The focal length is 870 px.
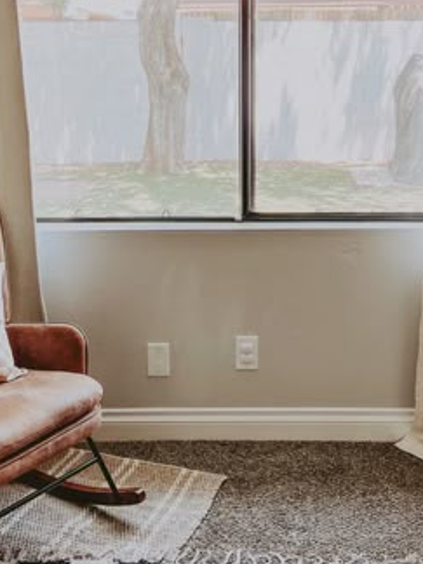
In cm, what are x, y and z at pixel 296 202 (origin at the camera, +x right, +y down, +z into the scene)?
(30, -28, 303)

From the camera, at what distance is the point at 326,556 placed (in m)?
2.38

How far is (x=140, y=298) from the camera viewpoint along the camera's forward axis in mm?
3030

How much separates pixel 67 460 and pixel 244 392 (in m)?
0.64

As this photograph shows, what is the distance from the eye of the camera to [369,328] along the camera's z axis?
3.01 metres

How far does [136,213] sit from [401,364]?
106 centimetres

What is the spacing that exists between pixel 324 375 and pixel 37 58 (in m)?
1.47

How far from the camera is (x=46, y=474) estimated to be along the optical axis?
279cm

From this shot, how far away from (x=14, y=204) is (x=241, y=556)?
4.28 feet

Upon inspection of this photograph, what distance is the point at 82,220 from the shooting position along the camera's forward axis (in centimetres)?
307

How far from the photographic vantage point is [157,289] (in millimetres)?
3018

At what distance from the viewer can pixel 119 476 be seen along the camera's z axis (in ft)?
9.37

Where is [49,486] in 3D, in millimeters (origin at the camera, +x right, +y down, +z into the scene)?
(-440, 555, 2464)

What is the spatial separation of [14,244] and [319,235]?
1012 mm

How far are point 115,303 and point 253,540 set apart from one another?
96cm

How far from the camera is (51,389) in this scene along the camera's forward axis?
8.12 ft

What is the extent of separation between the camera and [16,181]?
2.85m

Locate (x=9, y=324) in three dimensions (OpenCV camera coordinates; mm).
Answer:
(-626, 129, 2762)
